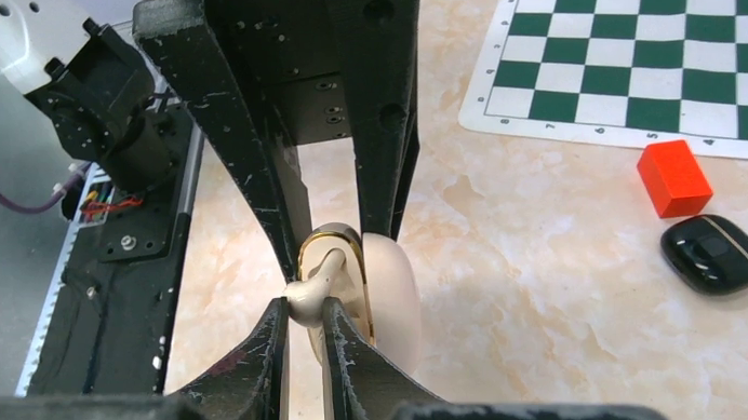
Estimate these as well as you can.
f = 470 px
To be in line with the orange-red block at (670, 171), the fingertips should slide 24.6 cm to the right.
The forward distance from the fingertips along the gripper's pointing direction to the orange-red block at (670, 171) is 16.5 cm.
